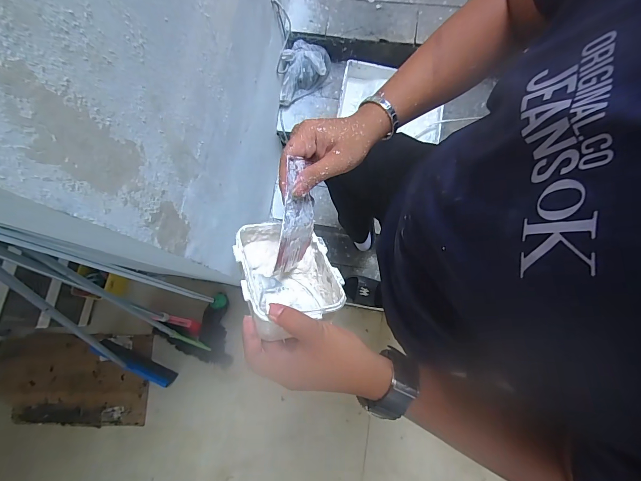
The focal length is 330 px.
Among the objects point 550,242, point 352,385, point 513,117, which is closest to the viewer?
point 550,242

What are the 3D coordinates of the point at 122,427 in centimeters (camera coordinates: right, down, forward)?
(-87.1, 82.2, 146.2)

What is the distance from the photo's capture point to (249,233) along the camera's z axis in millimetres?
399

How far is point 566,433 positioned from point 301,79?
119.0cm

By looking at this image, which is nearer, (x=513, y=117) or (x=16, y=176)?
(x=513, y=117)

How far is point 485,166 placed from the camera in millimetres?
270

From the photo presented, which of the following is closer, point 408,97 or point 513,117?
point 513,117

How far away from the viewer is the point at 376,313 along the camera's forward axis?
1.540 meters

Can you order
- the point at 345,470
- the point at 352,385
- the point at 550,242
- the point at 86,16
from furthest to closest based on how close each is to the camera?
the point at 345,470 > the point at 86,16 > the point at 352,385 > the point at 550,242

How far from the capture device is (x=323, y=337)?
1.005 ft

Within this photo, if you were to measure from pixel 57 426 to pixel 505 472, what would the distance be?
1.863 meters

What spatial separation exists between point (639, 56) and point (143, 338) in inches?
70.98

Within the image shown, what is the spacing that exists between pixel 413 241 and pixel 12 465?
208.4cm

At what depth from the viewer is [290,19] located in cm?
112.1

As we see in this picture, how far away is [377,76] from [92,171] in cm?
103.2

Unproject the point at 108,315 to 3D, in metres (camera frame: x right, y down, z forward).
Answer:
(-1.119, 0.396, 1.755)

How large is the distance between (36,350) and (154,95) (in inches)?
64.37

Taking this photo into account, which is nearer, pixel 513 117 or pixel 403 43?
pixel 513 117

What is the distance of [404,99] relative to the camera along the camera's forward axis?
1.252 ft

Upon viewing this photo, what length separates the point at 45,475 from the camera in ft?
4.892

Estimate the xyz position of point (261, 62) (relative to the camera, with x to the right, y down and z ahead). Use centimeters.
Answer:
(-17.6, -53.3, 99.4)

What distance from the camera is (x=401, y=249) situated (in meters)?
0.401

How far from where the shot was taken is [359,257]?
139.4 centimetres
